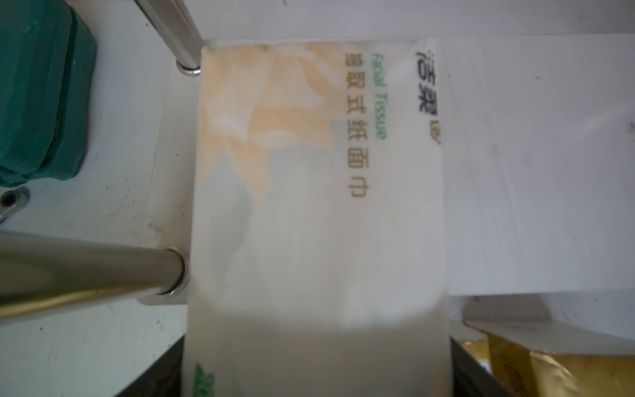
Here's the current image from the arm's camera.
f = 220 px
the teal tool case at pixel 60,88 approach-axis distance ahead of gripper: 17.7 cm.
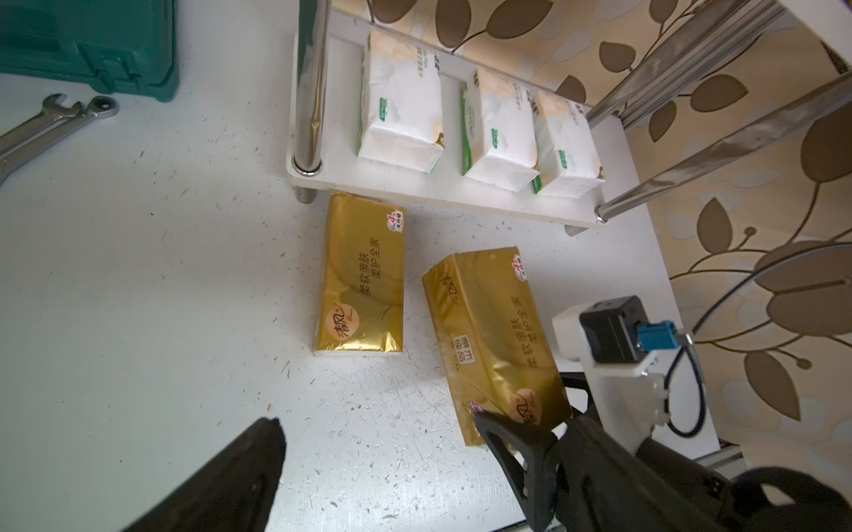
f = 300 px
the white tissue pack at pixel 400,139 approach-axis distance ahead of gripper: 27.6 cm.
